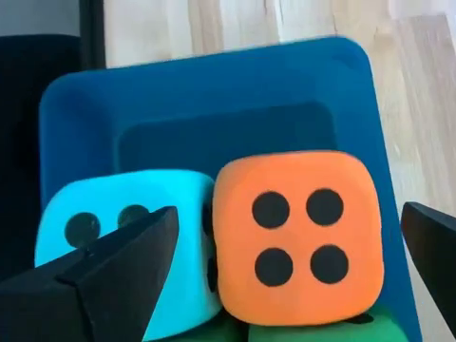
### Work out whether, in its camera frame, the gripper shifts up or down to point straight at the blue tray at (241, 104). Answer in a sentence.
Move up in the image.

### Would moving the gripper 9 cm in its pointing direction leave it still before the turquoise die at (108, 200)?
no

### Which way is the turquoise die at (108, 200) from the fingertips, left or right, and how far in centimetres? Tell me briefly.
Best guess: 8.6 cm to the left.

### left/right distance from the fingertips to the blue tray at (241, 104)
Report lengths in centimetres. Tell me briefly.
3.0 cm to the left.

### How far must you still advance to be level with the blue tray at (241, 104) in centimetres? Tell me briefly.
14.0 cm or so.

